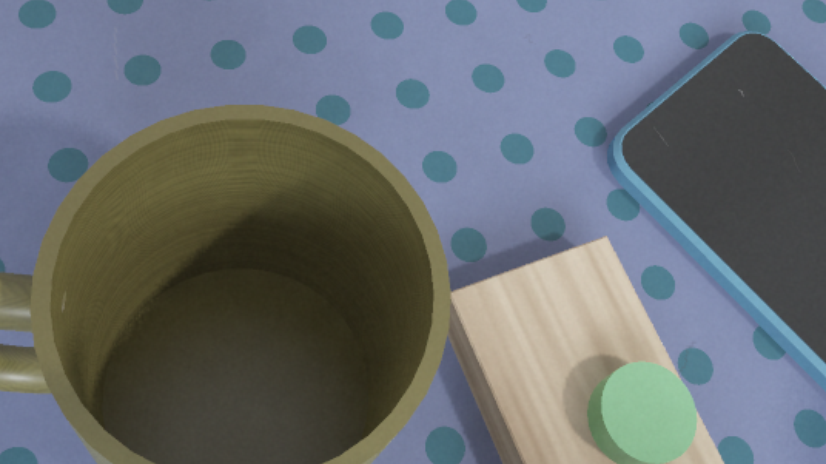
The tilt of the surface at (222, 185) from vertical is 0 degrees.
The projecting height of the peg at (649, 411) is 1.0 centimeters.
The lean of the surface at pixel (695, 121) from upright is 90 degrees.
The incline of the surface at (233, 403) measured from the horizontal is 0 degrees.
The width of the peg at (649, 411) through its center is 2.4 centimeters.
